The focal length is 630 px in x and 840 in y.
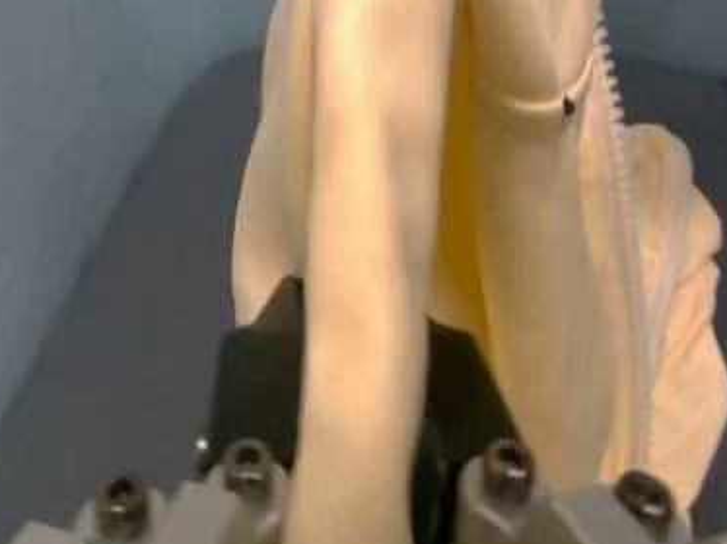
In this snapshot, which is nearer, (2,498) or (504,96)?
(504,96)

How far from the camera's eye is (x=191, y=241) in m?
0.606

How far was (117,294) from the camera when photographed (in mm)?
584

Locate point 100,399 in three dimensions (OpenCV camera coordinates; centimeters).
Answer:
(-23.1, 8.3, 52.7)

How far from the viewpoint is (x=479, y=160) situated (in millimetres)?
148

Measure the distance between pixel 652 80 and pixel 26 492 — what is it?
60.6cm

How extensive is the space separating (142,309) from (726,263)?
0.485 metres

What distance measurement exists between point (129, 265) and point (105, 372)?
0.094 m

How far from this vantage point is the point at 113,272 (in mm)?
598

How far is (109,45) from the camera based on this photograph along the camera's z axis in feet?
2.008

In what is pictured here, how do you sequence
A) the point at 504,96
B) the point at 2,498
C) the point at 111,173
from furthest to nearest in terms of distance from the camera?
the point at 111,173
the point at 2,498
the point at 504,96

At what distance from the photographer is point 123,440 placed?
1.654ft

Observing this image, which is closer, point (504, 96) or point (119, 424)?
point (504, 96)

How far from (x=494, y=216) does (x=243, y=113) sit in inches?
22.67

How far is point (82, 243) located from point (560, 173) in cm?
56.1

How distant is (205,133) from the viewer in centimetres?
68.2

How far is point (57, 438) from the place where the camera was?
1.675ft

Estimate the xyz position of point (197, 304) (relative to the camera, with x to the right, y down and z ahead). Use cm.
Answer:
(-15.3, 2.2, 56.8)

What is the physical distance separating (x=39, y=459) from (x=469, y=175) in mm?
482

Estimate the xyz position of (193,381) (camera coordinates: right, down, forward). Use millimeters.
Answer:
(-147, 71, 529)

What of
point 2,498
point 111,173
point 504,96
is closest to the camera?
point 504,96

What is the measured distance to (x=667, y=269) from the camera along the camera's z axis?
0.453 meters
